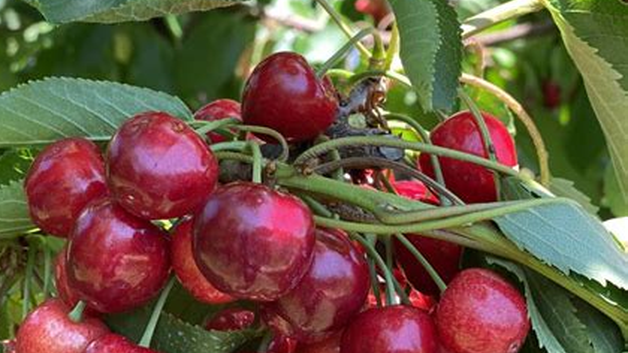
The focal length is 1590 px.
<question>What gripper opening do I need for the dark red cherry located at (253,241) (millimetres)?</question>
<answer>26 mm</answer>
